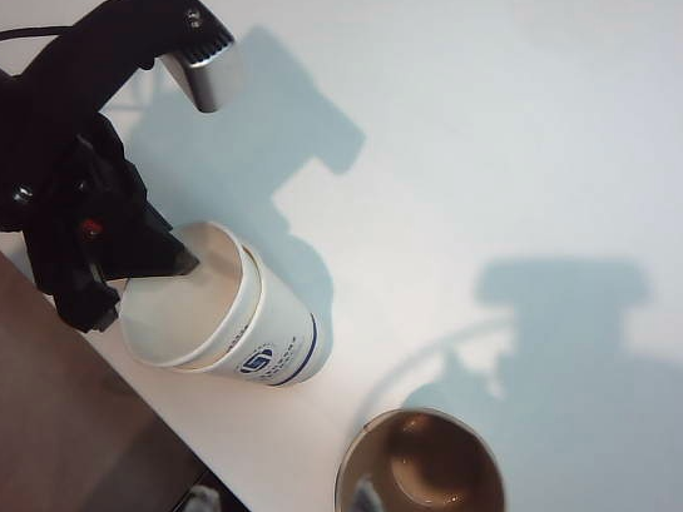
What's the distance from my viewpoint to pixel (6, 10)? 47.1 centimetres
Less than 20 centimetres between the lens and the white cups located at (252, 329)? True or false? False
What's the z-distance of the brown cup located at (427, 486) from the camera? 32.4 centimetres
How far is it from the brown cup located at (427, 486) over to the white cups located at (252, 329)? 14.8 centimetres
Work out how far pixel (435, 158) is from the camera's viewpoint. 36.5 centimetres
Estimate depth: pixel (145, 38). 20.7 centimetres
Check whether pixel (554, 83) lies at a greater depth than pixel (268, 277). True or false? True
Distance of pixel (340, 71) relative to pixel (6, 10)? 29.3 centimetres
